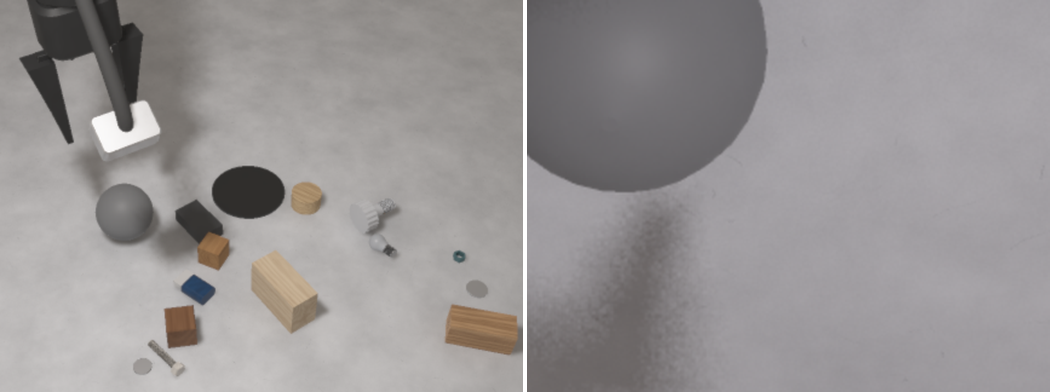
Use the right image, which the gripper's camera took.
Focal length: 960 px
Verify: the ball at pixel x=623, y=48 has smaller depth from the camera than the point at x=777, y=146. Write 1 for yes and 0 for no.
1
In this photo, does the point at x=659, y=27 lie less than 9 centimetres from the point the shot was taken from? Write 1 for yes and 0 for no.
0
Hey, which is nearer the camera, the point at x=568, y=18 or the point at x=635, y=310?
the point at x=568, y=18
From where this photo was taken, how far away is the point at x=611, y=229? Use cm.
about 29.2 centimetres
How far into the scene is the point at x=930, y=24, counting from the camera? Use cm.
about 25.8 centimetres
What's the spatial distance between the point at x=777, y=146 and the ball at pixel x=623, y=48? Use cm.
about 9.7 centimetres
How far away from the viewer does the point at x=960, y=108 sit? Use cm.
about 27.4 centimetres
